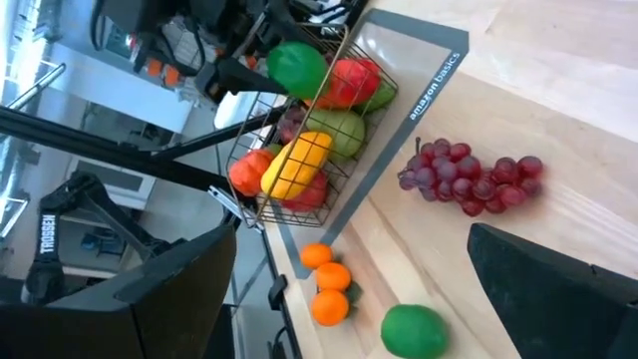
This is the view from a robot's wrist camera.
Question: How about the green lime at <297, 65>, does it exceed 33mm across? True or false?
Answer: true

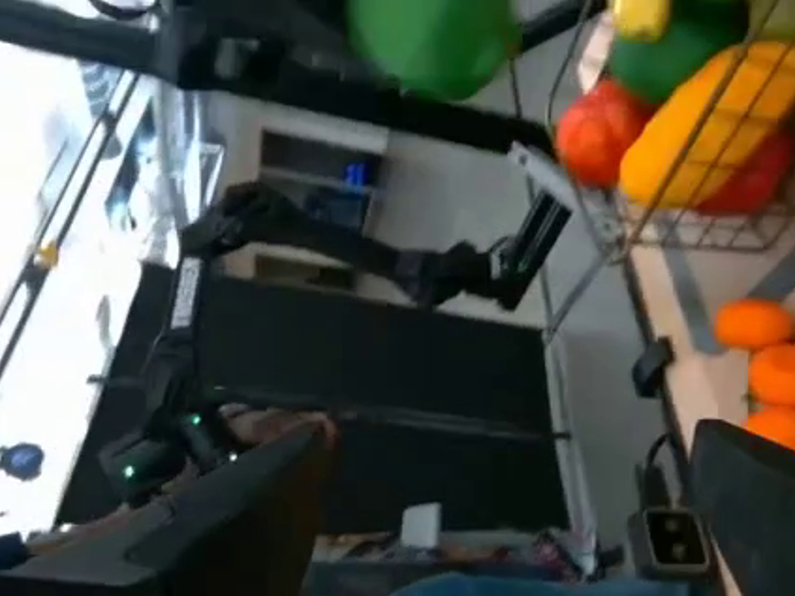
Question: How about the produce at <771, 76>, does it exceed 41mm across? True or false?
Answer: true

